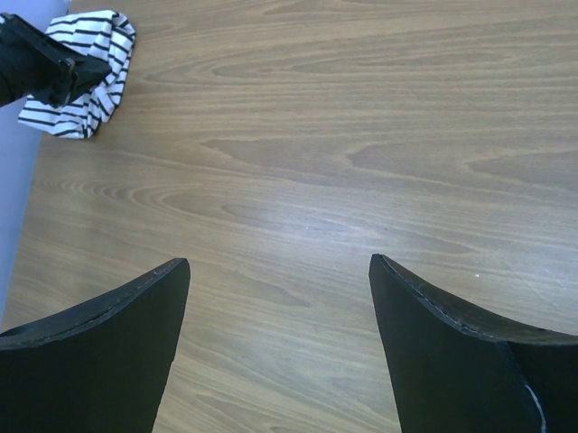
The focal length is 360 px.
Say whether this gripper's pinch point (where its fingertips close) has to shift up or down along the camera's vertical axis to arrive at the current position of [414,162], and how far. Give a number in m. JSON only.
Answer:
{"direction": "up", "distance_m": 0.070}

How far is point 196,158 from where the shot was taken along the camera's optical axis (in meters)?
0.435

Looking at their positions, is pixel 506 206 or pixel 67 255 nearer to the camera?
pixel 506 206

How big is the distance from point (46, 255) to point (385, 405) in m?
0.532

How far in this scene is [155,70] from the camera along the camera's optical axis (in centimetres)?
48.7

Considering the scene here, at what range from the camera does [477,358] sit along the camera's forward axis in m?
0.064

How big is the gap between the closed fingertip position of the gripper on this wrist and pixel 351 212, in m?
0.205

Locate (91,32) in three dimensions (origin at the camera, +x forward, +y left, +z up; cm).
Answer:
(51.2, 28.9, 27.0)

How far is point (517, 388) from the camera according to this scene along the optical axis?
0.178ft

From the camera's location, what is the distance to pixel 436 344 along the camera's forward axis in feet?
0.272

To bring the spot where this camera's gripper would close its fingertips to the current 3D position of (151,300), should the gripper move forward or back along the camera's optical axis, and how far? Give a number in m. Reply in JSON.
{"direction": "back", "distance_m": 0.040}

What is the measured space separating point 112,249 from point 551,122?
1.667 feet

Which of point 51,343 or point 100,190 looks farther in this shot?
point 100,190

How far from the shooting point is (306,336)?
0.347 m

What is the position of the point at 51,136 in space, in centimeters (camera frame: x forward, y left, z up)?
(58.2, 39.5, 13.6)

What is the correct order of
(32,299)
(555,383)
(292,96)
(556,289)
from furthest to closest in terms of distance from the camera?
(32,299), (292,96), (556,289), (555,383)

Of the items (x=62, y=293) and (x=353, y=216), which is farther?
(x=62, y=293)

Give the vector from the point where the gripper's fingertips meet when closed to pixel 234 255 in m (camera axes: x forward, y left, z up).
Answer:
(0.246, 0.057, -0.021)

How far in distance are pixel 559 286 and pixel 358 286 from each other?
15.4cm

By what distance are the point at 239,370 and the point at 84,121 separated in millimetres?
412

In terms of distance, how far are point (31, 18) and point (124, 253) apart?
1.564 feet

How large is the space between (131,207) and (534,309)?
1.502ft

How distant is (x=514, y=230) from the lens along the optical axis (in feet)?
0.921

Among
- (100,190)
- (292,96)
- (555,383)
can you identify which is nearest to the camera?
(555,383)

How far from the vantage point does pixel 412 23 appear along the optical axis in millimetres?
337

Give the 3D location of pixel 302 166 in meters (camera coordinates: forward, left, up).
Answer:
(0.370, -0.013, 0.054)

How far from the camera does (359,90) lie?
35.2 cm
